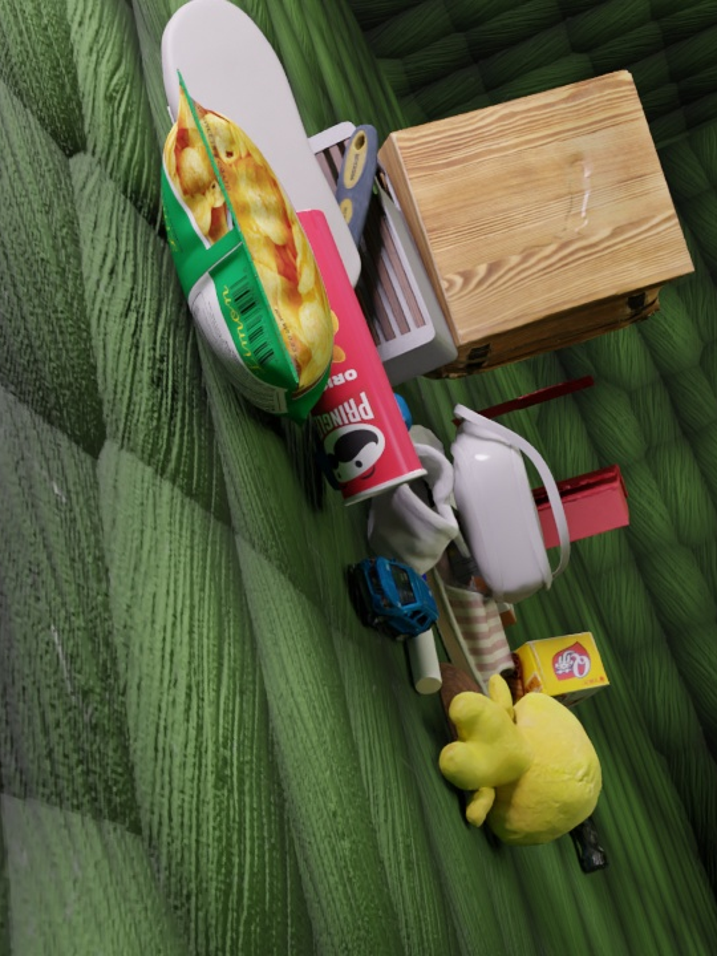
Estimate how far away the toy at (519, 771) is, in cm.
105.1
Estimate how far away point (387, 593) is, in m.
0.964
